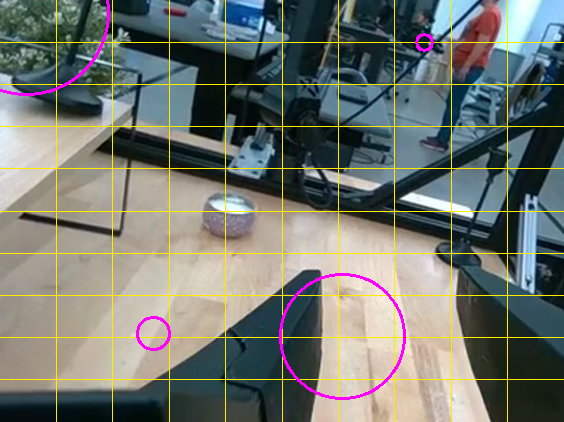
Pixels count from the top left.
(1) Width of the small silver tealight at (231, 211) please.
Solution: 62 mm
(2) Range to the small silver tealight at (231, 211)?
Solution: 562 mm
